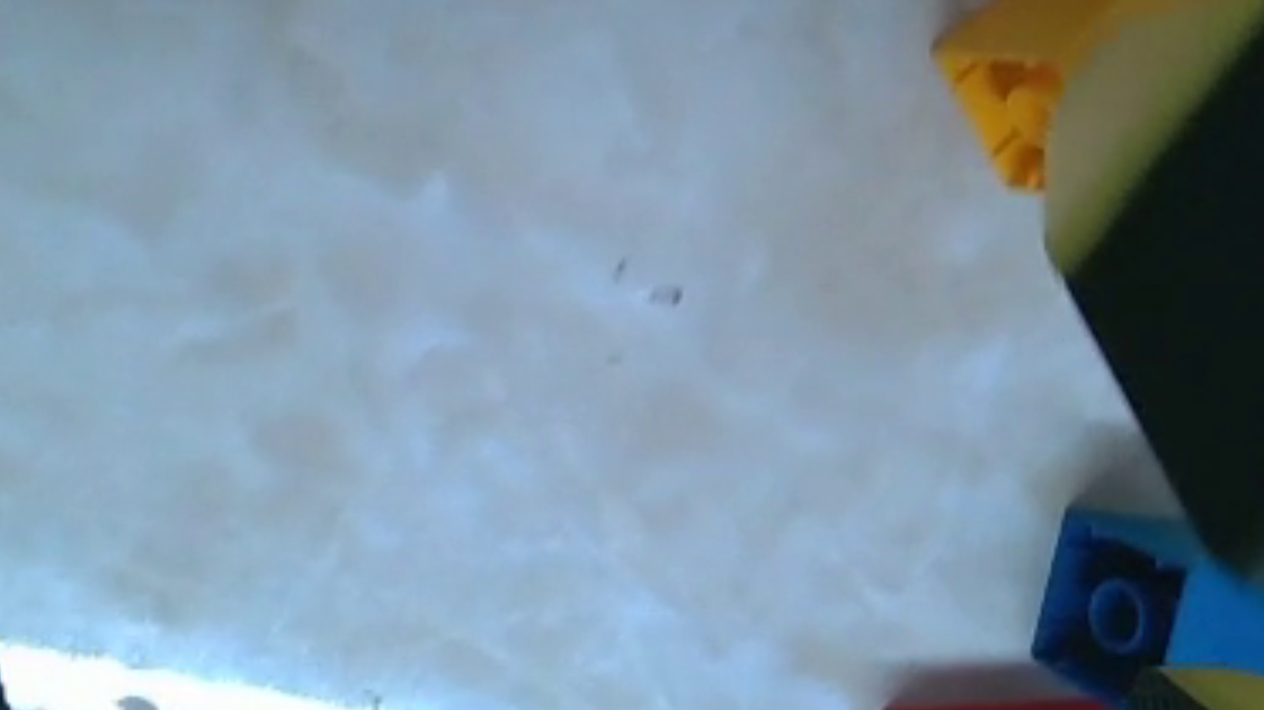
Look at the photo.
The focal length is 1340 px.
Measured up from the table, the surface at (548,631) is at 0 cm.
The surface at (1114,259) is 9 cm above the table.
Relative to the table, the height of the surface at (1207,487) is 11 cm.
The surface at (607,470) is 0 cm above the table.
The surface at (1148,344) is 10 cm above the table.
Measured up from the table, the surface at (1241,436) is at 11 cm.
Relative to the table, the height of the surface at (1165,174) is 10 cm.
